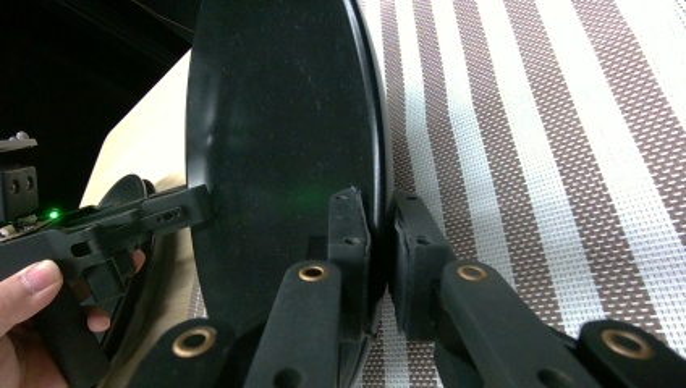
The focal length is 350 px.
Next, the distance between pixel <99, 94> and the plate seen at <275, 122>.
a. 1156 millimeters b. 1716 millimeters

b

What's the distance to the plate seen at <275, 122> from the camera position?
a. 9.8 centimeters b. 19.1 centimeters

b

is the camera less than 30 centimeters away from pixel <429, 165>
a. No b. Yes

b

